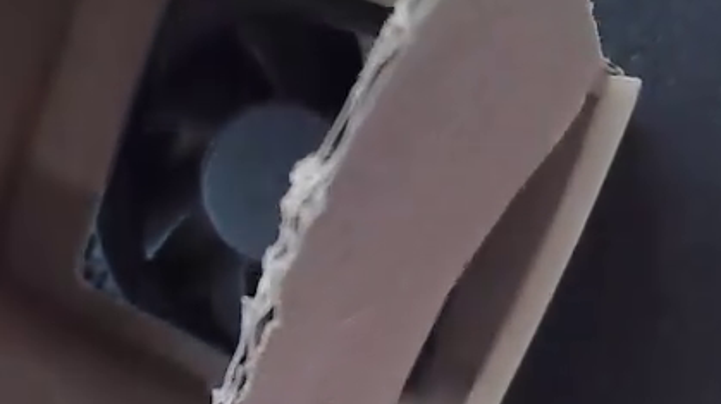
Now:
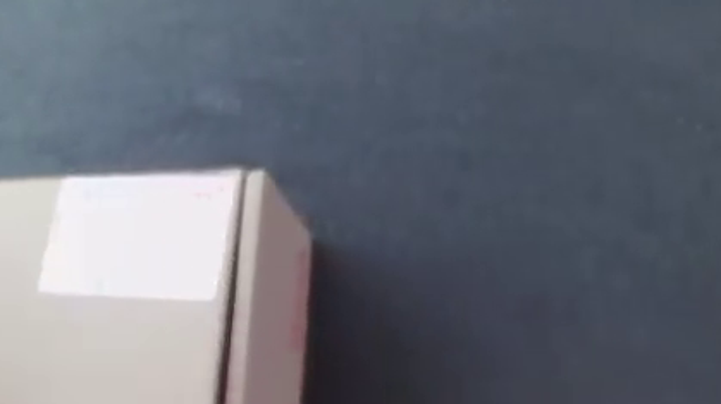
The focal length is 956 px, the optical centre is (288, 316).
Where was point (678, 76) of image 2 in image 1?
out of view
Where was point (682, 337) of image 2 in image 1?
out of view
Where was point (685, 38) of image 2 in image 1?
out of view
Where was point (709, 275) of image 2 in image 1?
out of view
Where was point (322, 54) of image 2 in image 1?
out of view
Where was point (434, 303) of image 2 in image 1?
out of view
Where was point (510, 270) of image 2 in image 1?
out of view
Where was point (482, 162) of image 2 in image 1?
out of view
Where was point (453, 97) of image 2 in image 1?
out of view
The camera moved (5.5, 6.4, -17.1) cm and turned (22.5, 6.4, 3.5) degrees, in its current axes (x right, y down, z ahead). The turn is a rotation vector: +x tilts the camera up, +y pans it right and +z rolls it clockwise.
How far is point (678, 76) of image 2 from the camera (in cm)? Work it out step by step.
Same point in image 1: out of view, so can't triangulate
Depth by eye ≈ 39.8 cm
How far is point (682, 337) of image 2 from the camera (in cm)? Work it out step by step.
Same point in image 1: out of view, so can't triangulate
Depth by eye ≈ 37.3 cm
